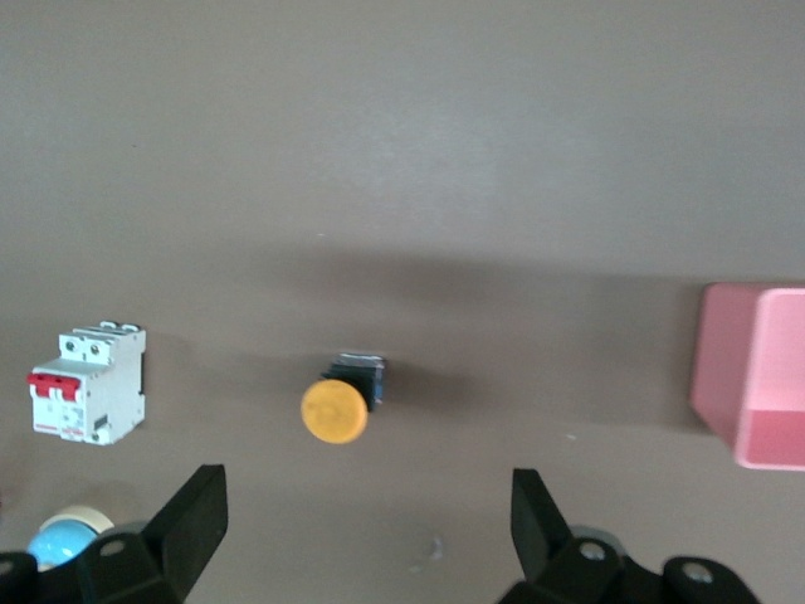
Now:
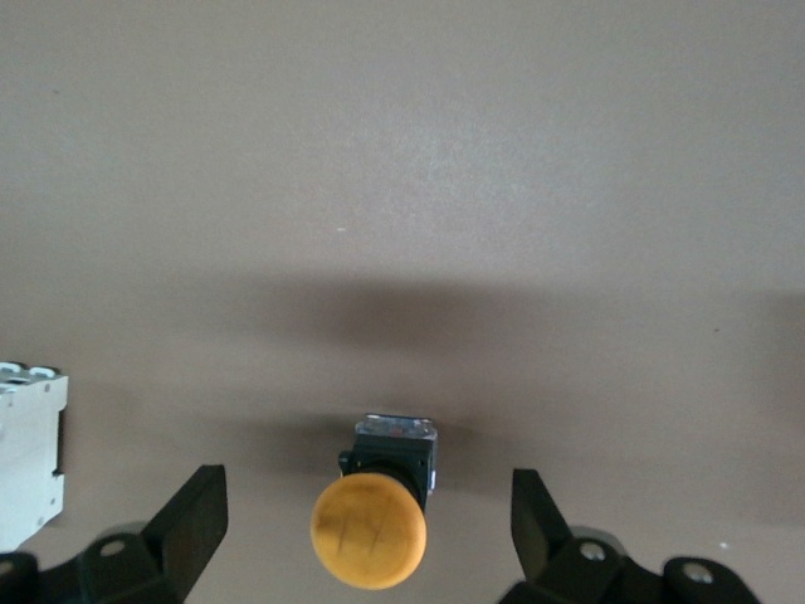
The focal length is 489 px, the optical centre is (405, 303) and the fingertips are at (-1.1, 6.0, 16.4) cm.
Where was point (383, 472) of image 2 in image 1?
[344, 381]
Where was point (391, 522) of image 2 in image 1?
[346, 406]
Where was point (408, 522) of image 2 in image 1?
[355, 406]
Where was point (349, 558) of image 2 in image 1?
[322, 424]
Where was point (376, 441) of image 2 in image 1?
[344, 368]
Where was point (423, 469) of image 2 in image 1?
[371, 384]
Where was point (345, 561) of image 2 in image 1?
[320, 426]
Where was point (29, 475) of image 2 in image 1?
[127, 392]
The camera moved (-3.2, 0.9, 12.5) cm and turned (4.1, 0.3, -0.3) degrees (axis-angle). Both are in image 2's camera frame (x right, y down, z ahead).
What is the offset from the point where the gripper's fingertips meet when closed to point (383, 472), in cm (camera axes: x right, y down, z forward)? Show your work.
In image 1: (344, 381)
Lens distortion: small
Corrected for the turn = (344, 381) rotated by (-4.1, -0.3, 0.3) degrees = (340, 417)
Shift in y = 417 - 472 = -55 px
Pixels from centre = 417 - 303 = 114 px
Depth = (focal length × move down - pixels from centre × move ahead) / shift = (489 × 0.9 - 114 × 12.5) / (-55) = (440.1 - 1425) / (-55) = -984.9 / (-55) = 17.9 cm
Right of the camera = (x - centre x) × depth / focal length = (383 - 405) × 17.9 / 489 = -0.8 cm
Down from the camera = (y - centre y) × depth / focal length = (472 - 303) × 17.9 / 489 = 6.2 cm
Offset = (right, down, depth) - fingertips = (-0.8, 6.2, 17.9) - (-1.1, 6.0, 16.4) = (0.3, 0.2, 1.5) cm
Between the fingers? maybe
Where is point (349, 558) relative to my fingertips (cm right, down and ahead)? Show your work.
In image 1: (322, 424)
Lens distortion: small
Corrected for the turn = (322, 424) rotated by (-4.1, -0.3, 0.3) degrees = (317, 462)
Shift in y = 462 - 558 = -96 px
Pixels from centre = 462 - 303 = 159 px
Depth = (focal length × move down - pixels from centre × move ahead) / shift = (489 × 0.9 - 159 × 12.5) / (-96) = (440.1 - 1987.5) / (-96) = -1547.4 / (-96) = 16.1 cm
Right of the camera = (x - centre x) × depth / focal length = (349 - 405) × 16.1 / 489 = -1.8 cm
Down from the camera = (y - centre y) × depth / focal length = (558 - 303) × 16.1 / 489 = 8.4 cm
Offset = (right, down, depth) - fingertips = (-1.8, 8.4, 16.1) - (-1.1, 6.0, 16.4) = (-0.7, 2.4, -0.3) cm
Between the fingers? no
